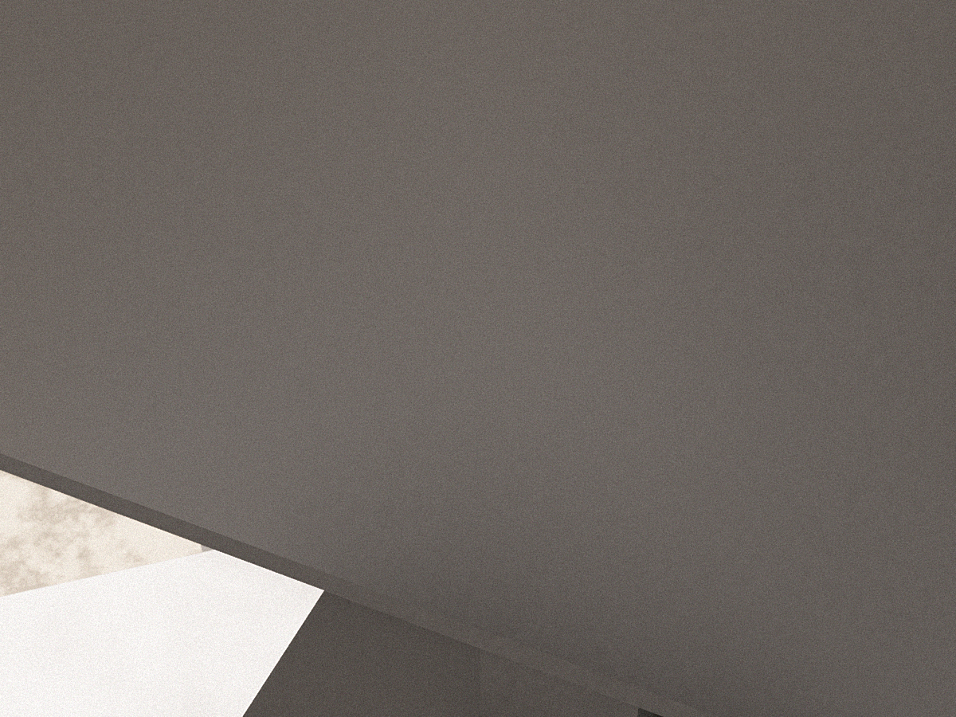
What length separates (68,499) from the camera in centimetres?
174.3

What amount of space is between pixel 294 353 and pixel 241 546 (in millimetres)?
105

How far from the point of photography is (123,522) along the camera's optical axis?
5.631 feet

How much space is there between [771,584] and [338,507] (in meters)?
0.13

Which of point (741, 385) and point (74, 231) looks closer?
point (741, 385)

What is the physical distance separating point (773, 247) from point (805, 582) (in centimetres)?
10.5

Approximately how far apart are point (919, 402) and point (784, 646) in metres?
0.10

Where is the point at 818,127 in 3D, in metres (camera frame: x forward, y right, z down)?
(0.269, 0.066, -0.045)

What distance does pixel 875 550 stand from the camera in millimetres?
337

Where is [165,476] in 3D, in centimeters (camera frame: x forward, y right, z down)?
(45.1, -10.2, 3.8)

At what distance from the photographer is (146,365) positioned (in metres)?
0.41

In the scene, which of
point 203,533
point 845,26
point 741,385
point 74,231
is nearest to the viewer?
point 845,26

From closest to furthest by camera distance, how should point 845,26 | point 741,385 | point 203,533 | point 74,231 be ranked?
point 845,26 → point 741,385 → point 74,231 → point 203,533

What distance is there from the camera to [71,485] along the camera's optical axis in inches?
18.95

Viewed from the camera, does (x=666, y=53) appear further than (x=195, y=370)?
No

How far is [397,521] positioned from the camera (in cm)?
41.3

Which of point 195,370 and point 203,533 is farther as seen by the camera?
point 203,533

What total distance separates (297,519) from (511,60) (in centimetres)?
19.5

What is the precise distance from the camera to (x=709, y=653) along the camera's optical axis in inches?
15.41

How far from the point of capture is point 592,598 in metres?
0.40

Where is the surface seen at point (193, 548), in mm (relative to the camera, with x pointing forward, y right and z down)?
(1686, -345, 231)

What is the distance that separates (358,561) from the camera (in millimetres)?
436

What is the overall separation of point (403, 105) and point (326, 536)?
0.17 meters
